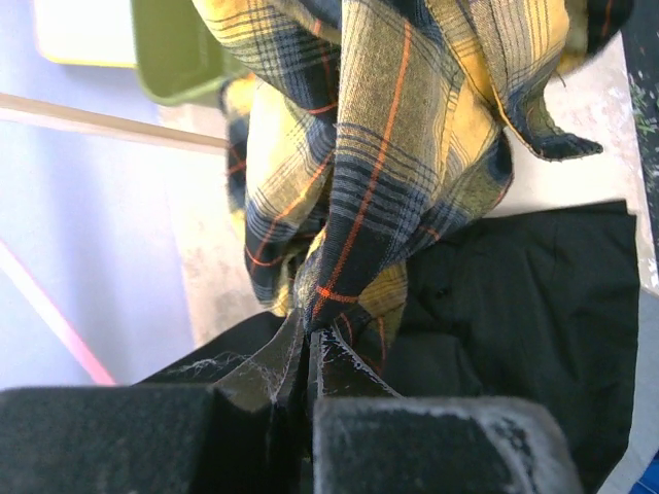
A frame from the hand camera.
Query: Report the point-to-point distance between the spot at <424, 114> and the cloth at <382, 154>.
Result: 0.9 inches
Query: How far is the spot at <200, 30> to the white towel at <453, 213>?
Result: I can't spot any white towel.
